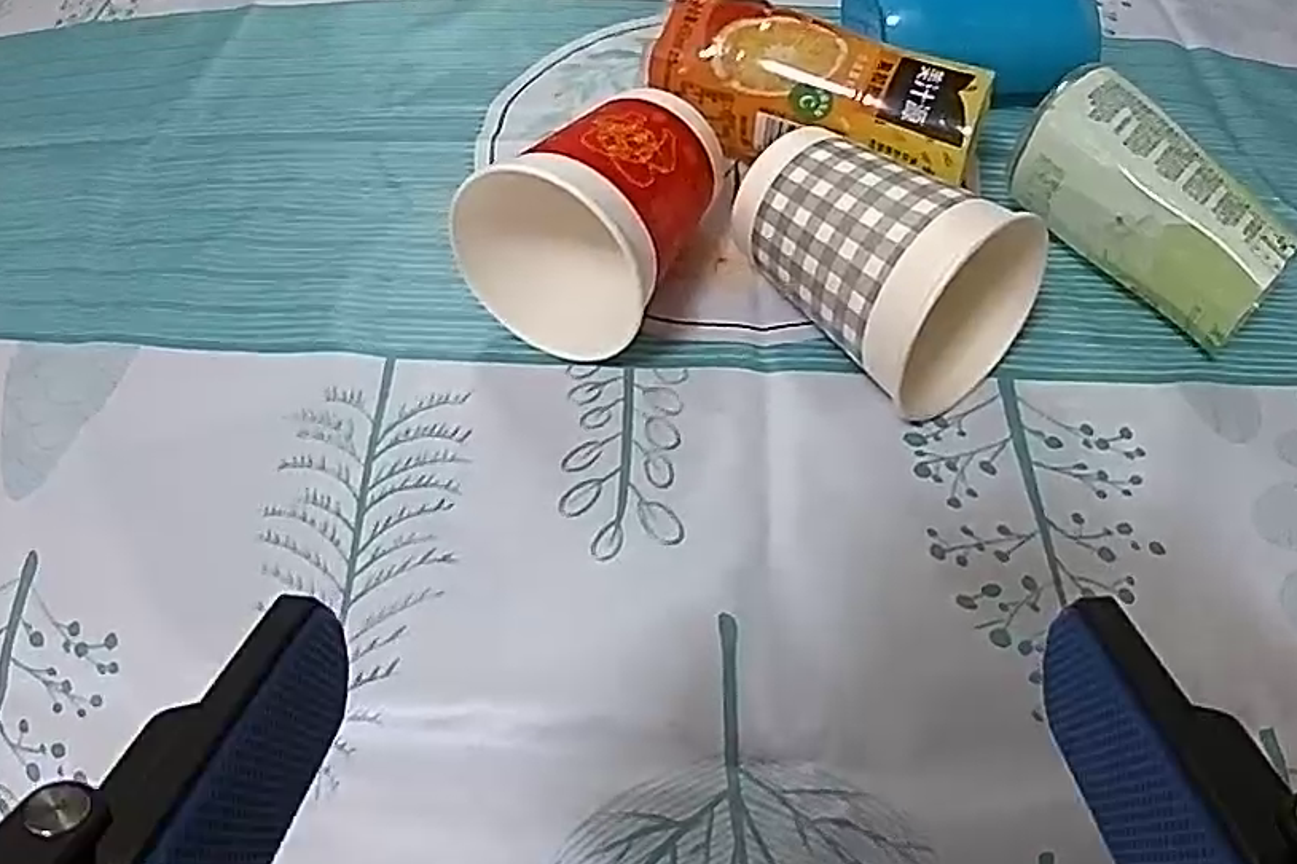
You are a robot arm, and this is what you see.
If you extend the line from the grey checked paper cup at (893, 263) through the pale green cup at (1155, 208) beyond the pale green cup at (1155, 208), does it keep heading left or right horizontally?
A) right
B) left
A) right
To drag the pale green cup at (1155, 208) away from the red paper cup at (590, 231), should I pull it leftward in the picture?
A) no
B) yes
A) no
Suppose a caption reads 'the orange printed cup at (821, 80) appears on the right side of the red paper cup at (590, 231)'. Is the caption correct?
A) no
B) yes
B) yes
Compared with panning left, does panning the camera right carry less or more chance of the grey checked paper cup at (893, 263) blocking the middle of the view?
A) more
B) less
A) more
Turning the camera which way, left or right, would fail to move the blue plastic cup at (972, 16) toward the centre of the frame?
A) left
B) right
A) left
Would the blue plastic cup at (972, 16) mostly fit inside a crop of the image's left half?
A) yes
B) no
B) no
